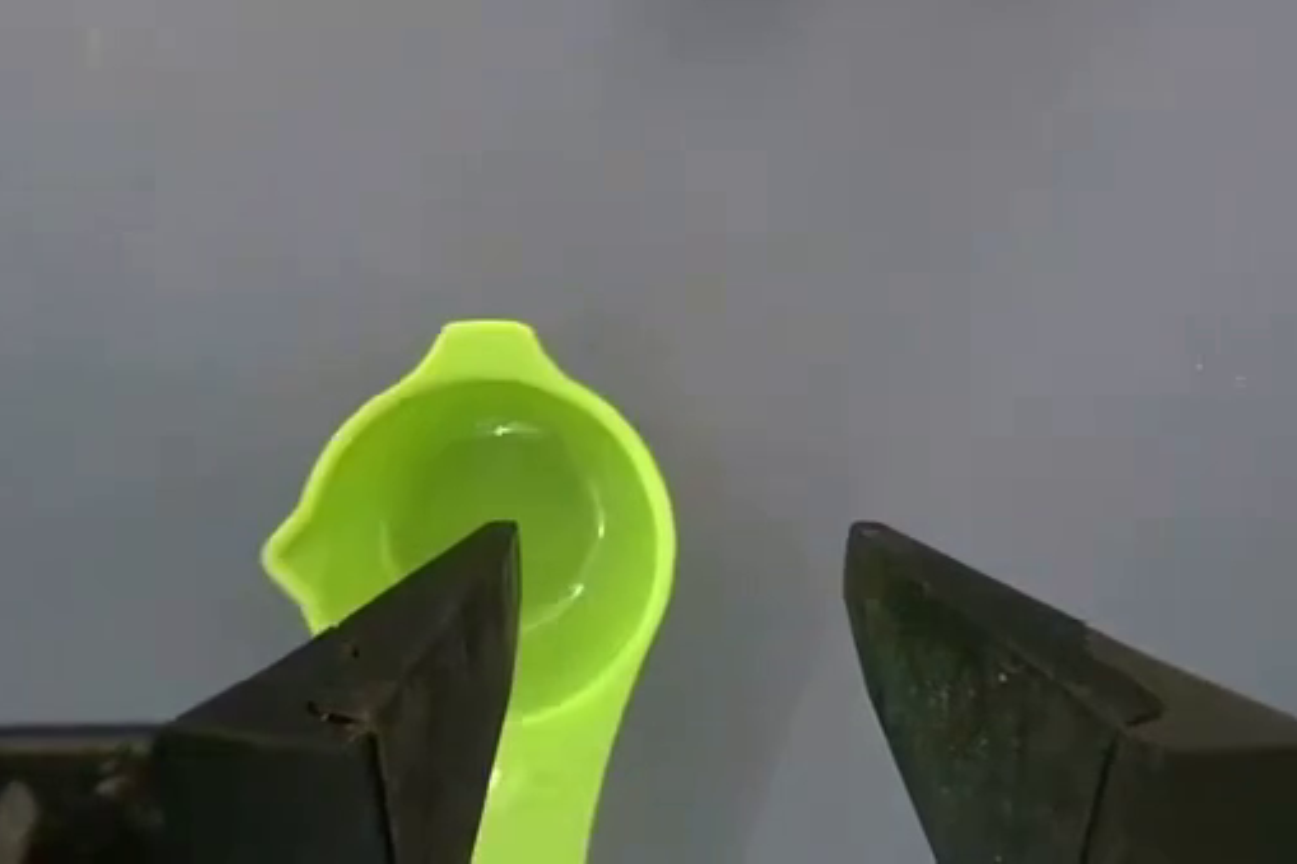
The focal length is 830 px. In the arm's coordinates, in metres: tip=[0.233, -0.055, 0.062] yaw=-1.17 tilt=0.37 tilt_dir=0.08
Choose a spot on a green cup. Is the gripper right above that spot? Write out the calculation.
Green cup: at (487, 442)
Where the gripper would land: (647, 523)
Error right in the picture ~ -0.028 m
Error up in the picture ~ 0.013 m
Picture right, in the arm's axes = (cos(yaw), sin(yaw)) = (cos(-1.17), sin(-1.17)) = (0.390, -0.921)
Picture up, in the arm's axes = (-sin(yaw), cos(yaw)) = (0.921, 0.390)
Move = error right * picture right + error up * picture up = -0.028 * (0.390, -0.921) + 0.013 * (0.921, 0.390) = (0.001, 0.031) m
New position = tip + move = (0.233, -0.055) + (0.001, 0.031) = (0.234, -0.024) m
Length of the move = sqrt(0.001**2 + 0.031**2) = 0.031 m
Lined up (within 0.02 m)? 0.031 >= 0.02, so no
